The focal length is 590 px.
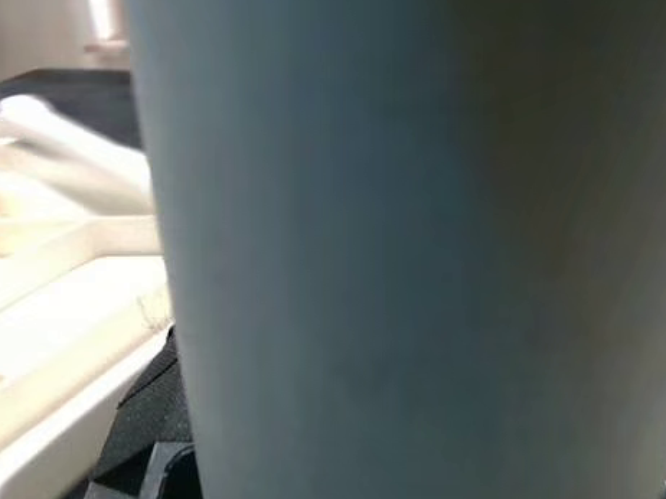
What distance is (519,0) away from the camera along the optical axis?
0.040 metres

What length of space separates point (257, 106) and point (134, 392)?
0.149 feet

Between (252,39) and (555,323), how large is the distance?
34 millimetres

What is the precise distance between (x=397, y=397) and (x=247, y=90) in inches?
1.18

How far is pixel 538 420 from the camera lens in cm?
5.7

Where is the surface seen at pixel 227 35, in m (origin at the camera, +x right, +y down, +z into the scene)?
(-0.008, -0.016, 0.044)

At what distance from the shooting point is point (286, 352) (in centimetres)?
5.6

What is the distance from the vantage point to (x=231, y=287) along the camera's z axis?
0.055 meters

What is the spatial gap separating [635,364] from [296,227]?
0.033 m

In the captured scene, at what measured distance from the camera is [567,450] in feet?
0.194

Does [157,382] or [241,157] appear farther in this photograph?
[157,382]

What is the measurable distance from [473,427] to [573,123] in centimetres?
2.9

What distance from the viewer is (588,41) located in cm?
4.2

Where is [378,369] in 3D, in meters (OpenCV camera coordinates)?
(0.004, 0.011, 0.055)

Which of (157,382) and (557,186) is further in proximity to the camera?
(157,382)

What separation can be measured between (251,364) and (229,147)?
0.069ft

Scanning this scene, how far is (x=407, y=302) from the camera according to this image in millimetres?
52

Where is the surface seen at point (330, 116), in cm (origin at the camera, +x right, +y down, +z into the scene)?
(0.0, -1.0, 4.5)

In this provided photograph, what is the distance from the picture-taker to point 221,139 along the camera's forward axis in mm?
49

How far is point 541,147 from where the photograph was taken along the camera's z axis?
0.045m
